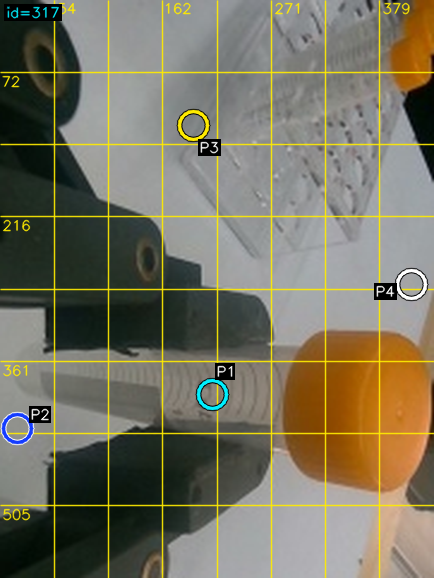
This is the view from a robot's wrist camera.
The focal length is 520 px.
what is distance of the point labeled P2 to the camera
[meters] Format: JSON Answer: {"value_m": 0.210}
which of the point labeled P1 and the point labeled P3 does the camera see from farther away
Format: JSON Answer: {"value": "point labeled P3"}
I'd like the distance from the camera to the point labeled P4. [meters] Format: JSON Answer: {"value_m": 0.525}
